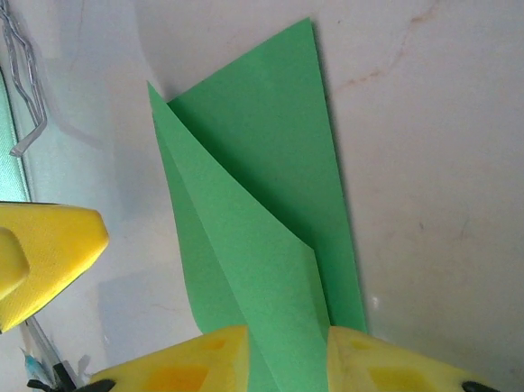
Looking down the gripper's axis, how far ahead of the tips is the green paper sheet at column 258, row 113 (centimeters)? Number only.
4.4
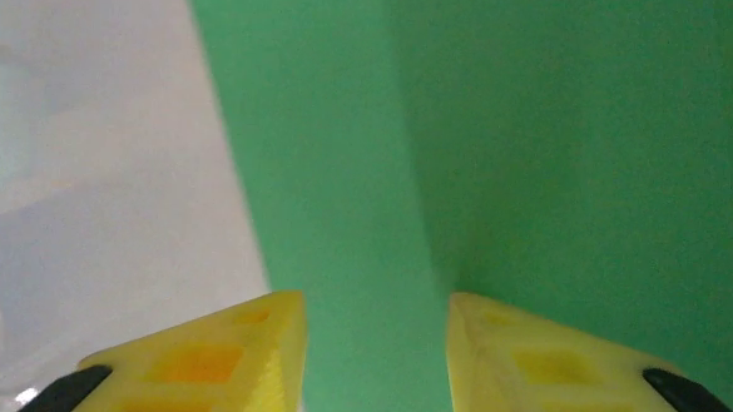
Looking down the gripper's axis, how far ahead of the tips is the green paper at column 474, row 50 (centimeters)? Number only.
0.9
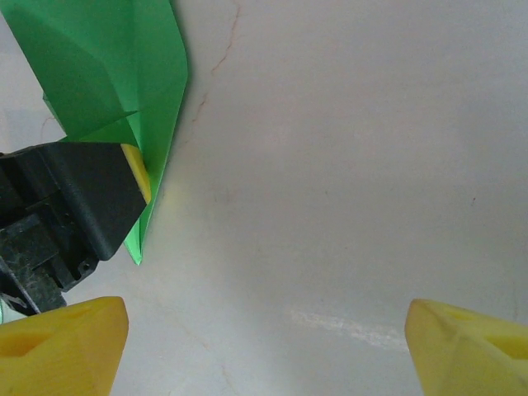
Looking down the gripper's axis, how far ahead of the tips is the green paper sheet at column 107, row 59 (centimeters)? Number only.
14.2
